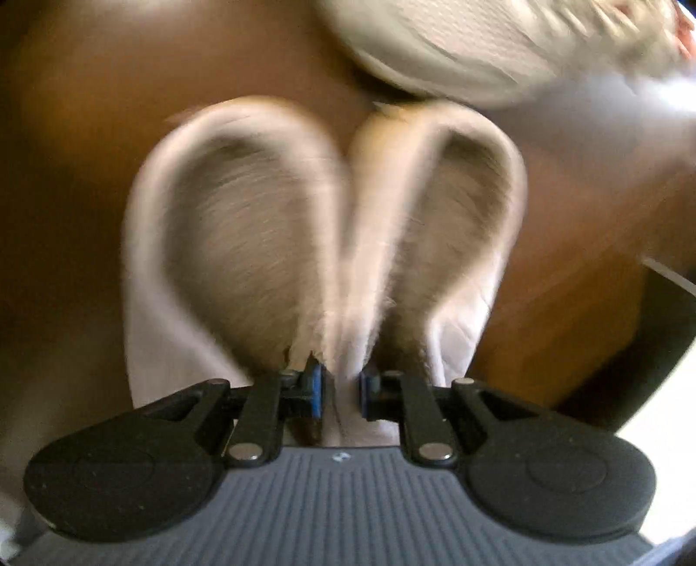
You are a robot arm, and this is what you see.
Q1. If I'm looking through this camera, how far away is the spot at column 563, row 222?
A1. Approximately 17.1 centimeters.

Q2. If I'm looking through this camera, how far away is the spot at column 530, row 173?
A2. Approximately 15.3 centimeters.

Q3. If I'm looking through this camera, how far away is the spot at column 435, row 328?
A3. Approximately 12.3 centimeters.

